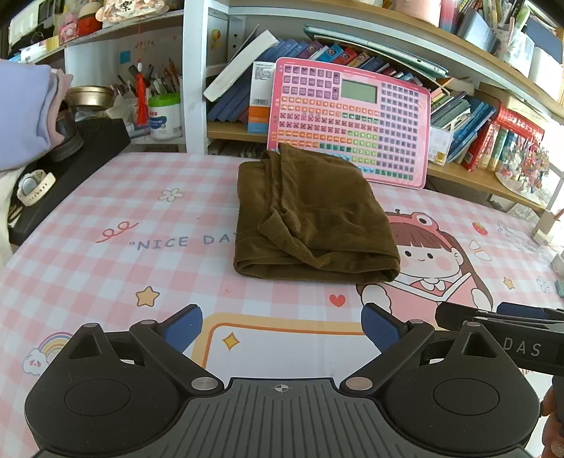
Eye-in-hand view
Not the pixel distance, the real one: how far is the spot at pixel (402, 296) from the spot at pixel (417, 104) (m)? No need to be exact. 0.39 m
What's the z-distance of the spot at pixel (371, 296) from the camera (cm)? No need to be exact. 26 cm
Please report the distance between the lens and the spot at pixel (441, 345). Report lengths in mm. 79 mm
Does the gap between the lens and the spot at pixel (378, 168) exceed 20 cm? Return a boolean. true
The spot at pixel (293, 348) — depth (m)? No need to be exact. 0.21 m
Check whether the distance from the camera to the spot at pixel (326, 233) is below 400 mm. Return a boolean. true
